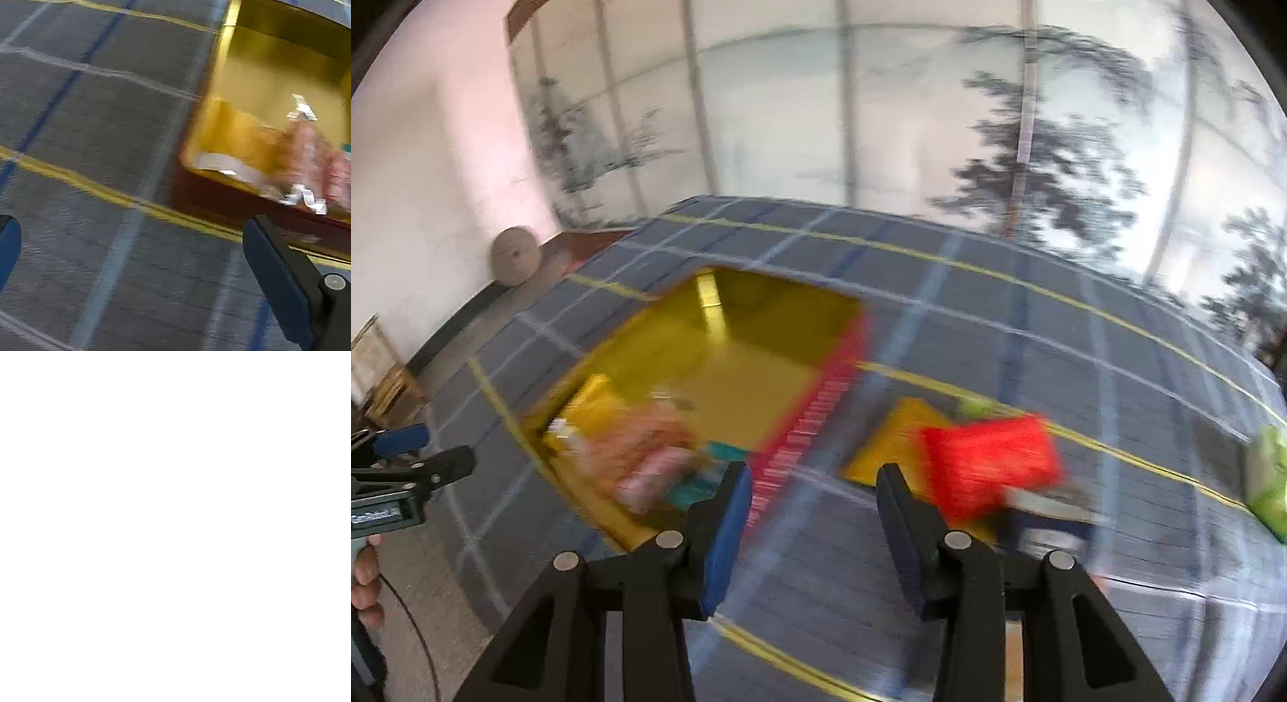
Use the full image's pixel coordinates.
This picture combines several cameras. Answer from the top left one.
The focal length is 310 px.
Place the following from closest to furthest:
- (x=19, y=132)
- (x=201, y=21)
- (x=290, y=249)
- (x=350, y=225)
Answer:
(x=290, y=249)
(x=350, y=225)
(x=19, y=132)
(x=201, y=21)

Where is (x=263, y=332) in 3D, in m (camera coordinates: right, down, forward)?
(0.059, 0.102, 0.177)

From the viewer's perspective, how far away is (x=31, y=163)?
0.216 meters

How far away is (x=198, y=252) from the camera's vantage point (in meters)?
0.201

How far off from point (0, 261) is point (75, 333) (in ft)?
0.344

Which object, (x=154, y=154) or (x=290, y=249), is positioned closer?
(x=290, y=249)

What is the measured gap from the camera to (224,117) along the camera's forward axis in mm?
217

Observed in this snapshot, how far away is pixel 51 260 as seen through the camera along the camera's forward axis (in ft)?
0.604

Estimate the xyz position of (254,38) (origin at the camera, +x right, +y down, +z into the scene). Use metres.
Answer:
(0.093, -0.150, 0.317)

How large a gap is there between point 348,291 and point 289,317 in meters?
0.018

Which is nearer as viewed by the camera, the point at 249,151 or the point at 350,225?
the point at 350,225

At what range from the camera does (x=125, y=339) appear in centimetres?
16.8

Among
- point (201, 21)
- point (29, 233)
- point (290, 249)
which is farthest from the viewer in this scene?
point (201, 21)

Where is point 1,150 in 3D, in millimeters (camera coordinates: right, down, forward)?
(-136, -17, 217)

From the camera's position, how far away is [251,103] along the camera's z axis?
27.0 cm

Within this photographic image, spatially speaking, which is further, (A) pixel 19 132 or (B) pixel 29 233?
(A) pixel 19 132

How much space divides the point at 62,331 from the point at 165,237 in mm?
90

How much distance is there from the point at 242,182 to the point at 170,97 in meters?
0.107

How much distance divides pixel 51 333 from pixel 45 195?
9.7 centimetres

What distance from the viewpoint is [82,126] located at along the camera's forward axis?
0.237 metres

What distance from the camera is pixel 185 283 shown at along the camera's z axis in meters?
0.190

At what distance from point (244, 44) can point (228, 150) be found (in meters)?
0.165

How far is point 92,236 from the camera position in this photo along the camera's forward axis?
196 millimetres
